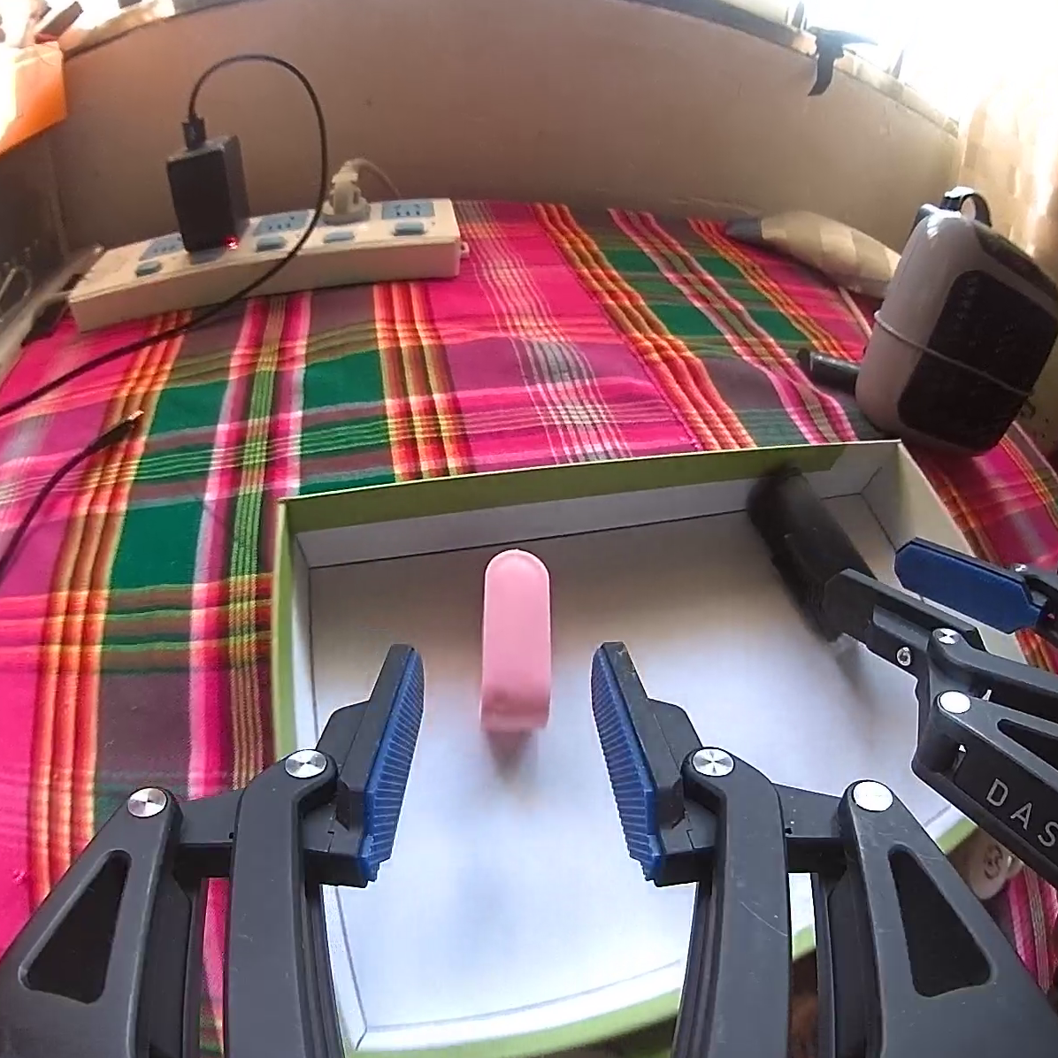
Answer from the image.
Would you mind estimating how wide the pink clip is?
Looks like 1.8 centimeters.
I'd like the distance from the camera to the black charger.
Its depth is about 23.7 centimeters.
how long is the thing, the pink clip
Approximately 4.9 centimeters.
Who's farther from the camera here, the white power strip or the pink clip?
My answer is the white power strip.
